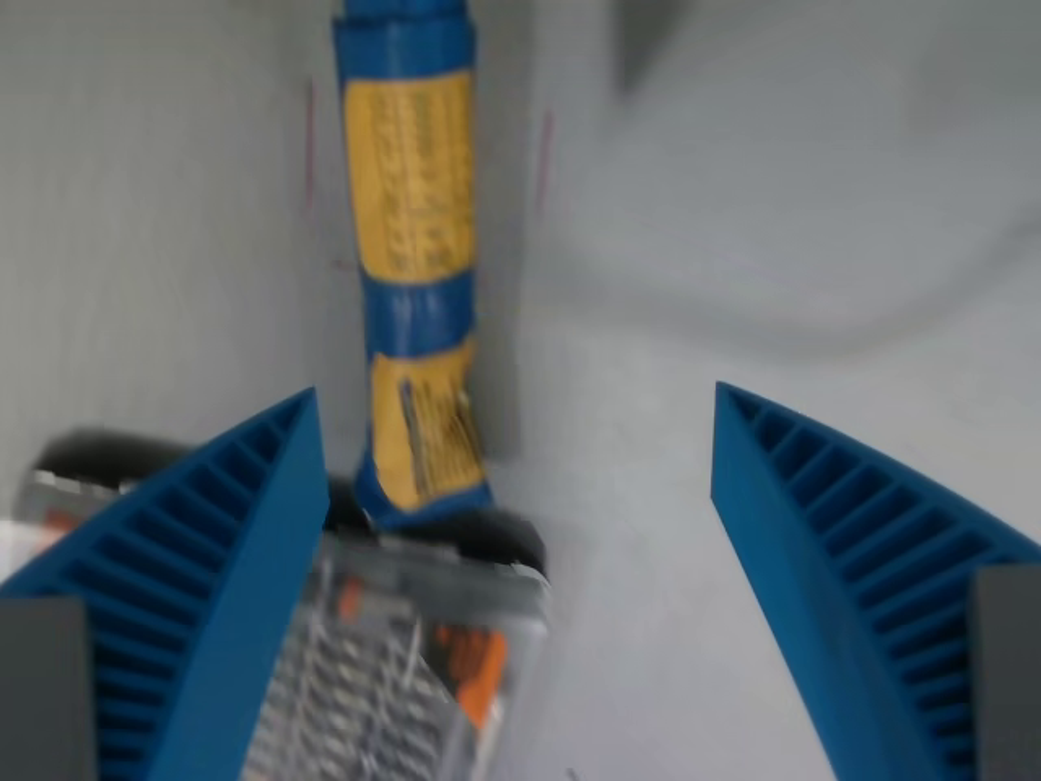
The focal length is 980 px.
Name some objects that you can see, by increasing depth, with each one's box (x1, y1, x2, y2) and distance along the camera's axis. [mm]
- blue and yellow tube: [333, 0, 493, 530]; 233 mm
- clear plastic container: [242, 539, 547, 781]; 329 mm

